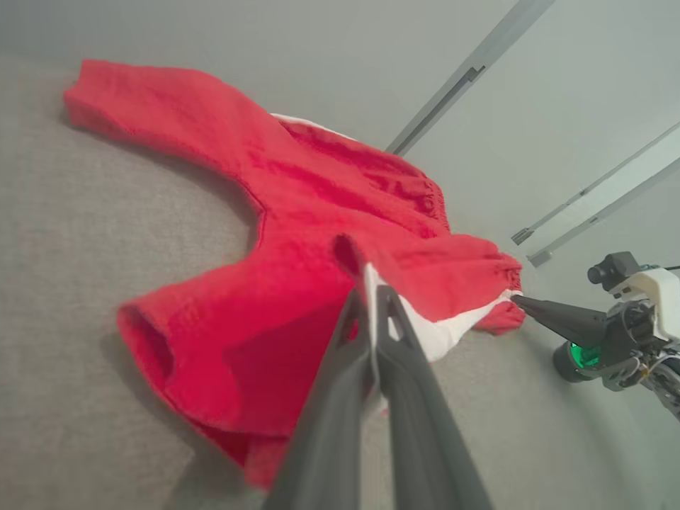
<question>Tell me if point (x=121, y=353) is beyond 10 inches from the camera. Yes or no?</question>
<answer>no</answer>
<question>Camera distance of point (x=100, y=224)? Answer in inches. Leave out the unit.</question>
<answer>6.6</answer>
<question>What's the camera depth reading for point (x=411, y=25)? Answer in inches. Leave out the unit.</question>
<answer>19.8</answer>
<question>the camera and point (x=13, y=325) more than 2.9 inches apart? Yes or no?</question>
<answer>yes</answer>
<question>Estimate depth: point (x=591, y=81). Answer in inches. Leave out the unit.</question>
<answer>29.1</answer>
<question>Nearer to camera: point (x=655, y=184), or point (x=176, y=207)?</question>
<answer>point (x=176, y=207)</answer>
